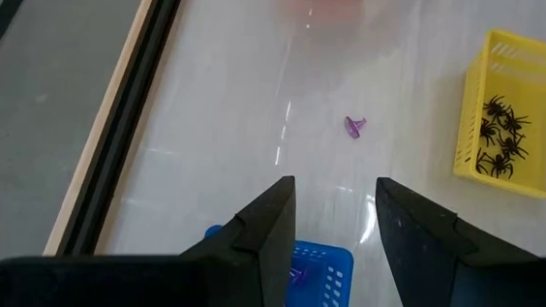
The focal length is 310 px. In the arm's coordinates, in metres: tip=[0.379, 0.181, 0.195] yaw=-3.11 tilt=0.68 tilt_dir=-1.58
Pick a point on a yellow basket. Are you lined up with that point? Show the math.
Yellow basket: at (543, 75)
Spot straight below the gripper: (314, 223)
Error right in the picture ≈ 0.244 m
Error up in the picture ≈ 0.148 m
Picture right, in the arm's axes = (cos(yaw), sin(yaw)) = (cos(-3.11), sin(-3.11)) = (-1.000, -0.032)
Picture up, in the arm's axes = (-sin(yaw), cos(yaw)) = (0.032, -1.000)
Move = error right * picture right + error up * picture up = 0.244 * (-1.000, -0.032) + 0.148 * (0.032, -1.000) = (-0.239, -0.156) m
Target = tip + move = (0.379, 0.181) + (-0.239, -0.156) = (0.140, 0.025) m
Length of the move = sqrt((-0.239)^2 + (-0.156)^2) = 0.285 m
Lined up (within 0.02 m)? 0.285 >= 0.02, so no
